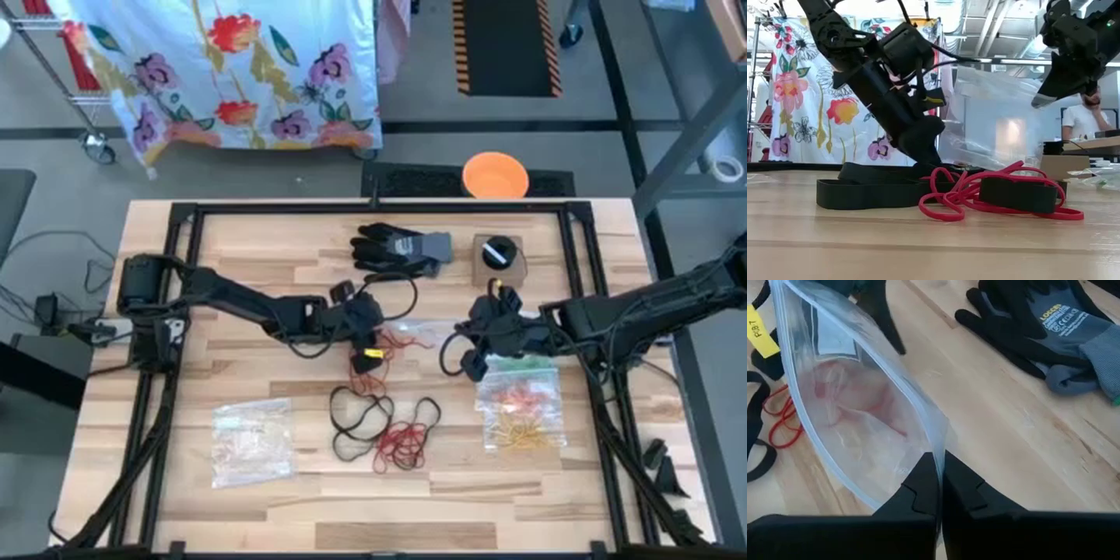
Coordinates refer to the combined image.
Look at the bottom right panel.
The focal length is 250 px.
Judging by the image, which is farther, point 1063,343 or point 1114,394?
point 1063,343

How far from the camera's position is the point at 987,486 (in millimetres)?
71

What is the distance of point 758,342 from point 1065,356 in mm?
288

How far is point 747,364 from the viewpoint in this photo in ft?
0.983

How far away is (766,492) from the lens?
0.740 feet

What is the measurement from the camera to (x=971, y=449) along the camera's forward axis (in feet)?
0.803

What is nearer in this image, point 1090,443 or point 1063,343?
point 1090,443

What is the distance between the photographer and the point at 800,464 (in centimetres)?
23.8

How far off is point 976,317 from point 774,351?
0.227m

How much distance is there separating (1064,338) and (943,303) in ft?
0.511

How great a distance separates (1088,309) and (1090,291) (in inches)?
2.32

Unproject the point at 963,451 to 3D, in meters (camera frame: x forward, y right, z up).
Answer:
(0.243, 0.028, -0.030)

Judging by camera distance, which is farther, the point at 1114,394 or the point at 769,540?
the point at 1114,394

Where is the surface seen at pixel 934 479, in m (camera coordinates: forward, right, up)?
(0.076, 0.000, -0.018)

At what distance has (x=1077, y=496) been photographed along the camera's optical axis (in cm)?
22.5

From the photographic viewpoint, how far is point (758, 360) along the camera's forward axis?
0.609 feet

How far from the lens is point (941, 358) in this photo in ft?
0.971

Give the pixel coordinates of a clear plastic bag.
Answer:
(859, 405)
